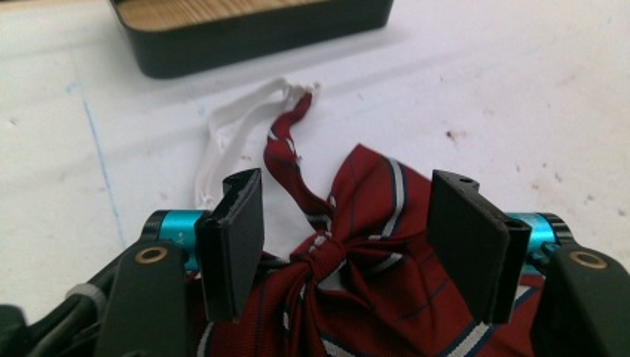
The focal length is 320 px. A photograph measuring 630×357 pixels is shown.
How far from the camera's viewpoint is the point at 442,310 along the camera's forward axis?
11.6cm

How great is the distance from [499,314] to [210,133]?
14.5cm

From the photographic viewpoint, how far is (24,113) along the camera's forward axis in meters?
0.167

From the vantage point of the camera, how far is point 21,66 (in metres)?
0.192

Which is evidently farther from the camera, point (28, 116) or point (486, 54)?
point (486, 54)

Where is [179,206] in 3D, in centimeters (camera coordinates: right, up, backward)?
(-5.9, -1.2, -14.0)

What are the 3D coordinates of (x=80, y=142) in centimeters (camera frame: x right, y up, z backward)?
(-11.6, 1.8, -15.8)

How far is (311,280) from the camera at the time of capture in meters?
0.109

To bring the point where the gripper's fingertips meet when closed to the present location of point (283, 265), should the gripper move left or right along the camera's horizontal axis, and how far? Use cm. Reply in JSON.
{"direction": "left", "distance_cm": 2.1}

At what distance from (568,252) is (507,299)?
1.6 cm

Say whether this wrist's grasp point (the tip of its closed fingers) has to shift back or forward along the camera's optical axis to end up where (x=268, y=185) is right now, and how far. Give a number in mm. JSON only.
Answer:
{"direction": "forward", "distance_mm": 37}

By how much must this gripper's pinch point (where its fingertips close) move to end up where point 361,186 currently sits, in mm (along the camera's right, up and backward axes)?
(10, 4, -25)

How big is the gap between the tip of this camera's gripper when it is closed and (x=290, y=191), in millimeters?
25

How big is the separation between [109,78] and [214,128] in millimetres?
82

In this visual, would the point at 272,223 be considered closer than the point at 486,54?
Yes

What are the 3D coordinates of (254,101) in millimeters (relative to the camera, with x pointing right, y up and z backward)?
(-35, 44, -187)

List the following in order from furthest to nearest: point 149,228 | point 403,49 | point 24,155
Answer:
point 403,49, point 24,155, point 149,228

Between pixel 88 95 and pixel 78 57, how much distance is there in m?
0.045

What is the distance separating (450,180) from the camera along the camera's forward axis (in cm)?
9.1

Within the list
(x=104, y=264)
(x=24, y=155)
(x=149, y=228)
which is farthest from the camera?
(x=24, y=155)

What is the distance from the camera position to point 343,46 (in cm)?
24.0

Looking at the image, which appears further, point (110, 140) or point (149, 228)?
point (110, 140)

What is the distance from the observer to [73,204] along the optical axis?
13.5 centimetres

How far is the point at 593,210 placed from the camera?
158 mm

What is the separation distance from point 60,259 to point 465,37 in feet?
1.002

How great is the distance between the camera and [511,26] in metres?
0.293

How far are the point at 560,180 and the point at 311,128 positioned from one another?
0.136 m
